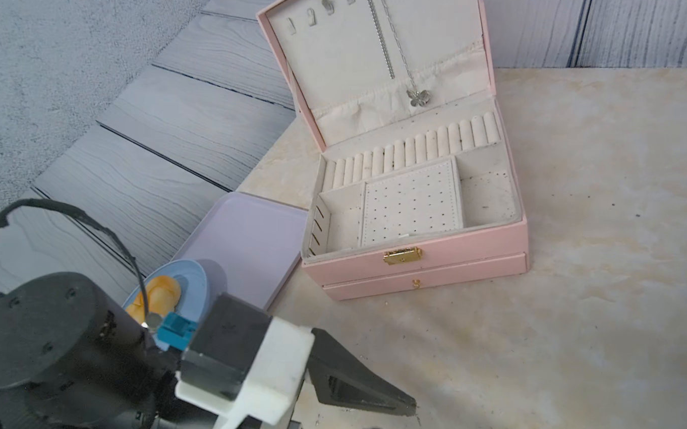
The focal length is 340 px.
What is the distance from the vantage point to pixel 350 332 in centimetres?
38.0

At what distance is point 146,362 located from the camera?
183 mm

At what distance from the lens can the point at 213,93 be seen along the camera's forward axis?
66.9 centimetres

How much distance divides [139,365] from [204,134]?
55.5 centimetres

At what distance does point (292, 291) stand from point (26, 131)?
1.566 feet

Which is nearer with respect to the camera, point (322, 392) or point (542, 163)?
point (322, 392)

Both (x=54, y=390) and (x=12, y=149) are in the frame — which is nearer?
(x=54, y=390)

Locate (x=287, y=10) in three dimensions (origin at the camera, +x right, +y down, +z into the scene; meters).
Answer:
(-0.062, -0.210, 0.401)

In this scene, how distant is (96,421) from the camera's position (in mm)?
170

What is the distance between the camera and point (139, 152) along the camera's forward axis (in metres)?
0.61

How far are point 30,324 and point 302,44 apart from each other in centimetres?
36.0

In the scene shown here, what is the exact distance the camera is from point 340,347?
21.2cm

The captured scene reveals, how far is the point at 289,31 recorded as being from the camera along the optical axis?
0.41 meters

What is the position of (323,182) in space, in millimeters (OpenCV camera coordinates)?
(-25, -35, 438)

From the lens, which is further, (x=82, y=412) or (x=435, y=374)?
(x=435, y=374)

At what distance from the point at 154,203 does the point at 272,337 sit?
1.787 feet

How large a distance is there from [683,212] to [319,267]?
0.34 m

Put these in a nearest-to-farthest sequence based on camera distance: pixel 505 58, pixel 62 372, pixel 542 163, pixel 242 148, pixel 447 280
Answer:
1. pixel 62 372
2. pixel 447 280
3. pixel 542 163
4. pixel 505 58
5. pixel 242 148

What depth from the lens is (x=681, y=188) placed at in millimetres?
312

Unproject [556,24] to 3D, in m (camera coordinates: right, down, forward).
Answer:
(0.279, -0.228, 0.457)

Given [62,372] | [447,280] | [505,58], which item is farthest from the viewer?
[505,58]

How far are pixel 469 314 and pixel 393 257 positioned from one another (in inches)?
3.77

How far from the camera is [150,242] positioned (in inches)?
24.91
